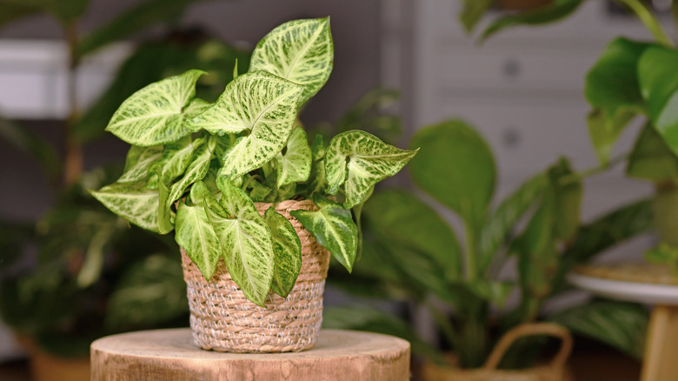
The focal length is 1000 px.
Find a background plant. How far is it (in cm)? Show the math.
Pixel: (484, 253)
Edges: (367, 237), (646, 313)
Span in pixels = √((646 − 367)² + (313 − 237)²) = 289 px
Real span ≈ 46.1 cm
Depth = focal length × real span ÷ span in pixels = 1000 × 46.1 ÷ 289 = 159.5 cm
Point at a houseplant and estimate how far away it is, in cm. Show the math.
Pixel: (246, 177)
Edges: (256, 46), (256, 349)
Span in pixels = 349 − 46 = 303 px
Real span ≈ 25.6 cm
Depth = focal length × real span ÷ span in pixels = 1000 × 25.6 ÷ 303 = 84.5 cm
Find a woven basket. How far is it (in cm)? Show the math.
Pixel: (255, 320)
Edges: (194, 336), (328, 266)
Span in pixels = √((328 − 194)² + (336 − 266)²) = 151 px
Real span ≈ 12.9 cm
Depth = focal length × real span ÷ span in pixels = 1000 × 12.9 ÷ 151 = 85.4 cm
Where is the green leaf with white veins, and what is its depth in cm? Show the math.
Pixel: (242, 240)
Edges: (220, 181), (265, 301)
Span in pixels = √((265 − 220)² + (301 − 181)²) = 128 px
Real span ≈ 10.5 cm
Depth = focal length × real span ÷ span in pixels = 1000 × 10.5 ÷ 128 = 82.0 cm
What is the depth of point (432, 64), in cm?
250.1
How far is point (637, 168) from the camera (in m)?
1.335
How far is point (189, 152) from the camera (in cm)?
86.4
